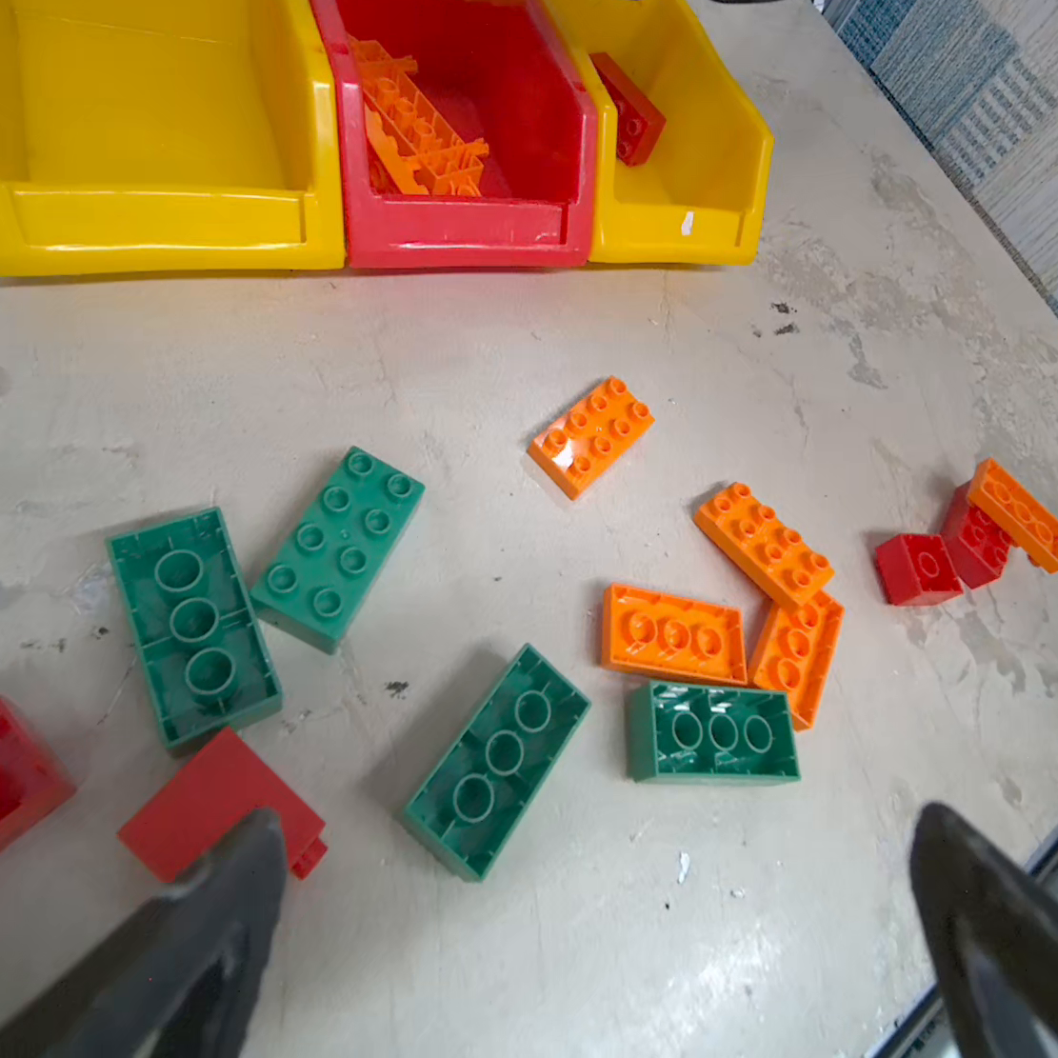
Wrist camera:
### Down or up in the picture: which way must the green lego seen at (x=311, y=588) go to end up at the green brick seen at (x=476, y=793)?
down

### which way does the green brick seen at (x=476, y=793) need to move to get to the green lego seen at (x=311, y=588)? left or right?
left

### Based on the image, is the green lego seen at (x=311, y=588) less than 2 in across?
yes

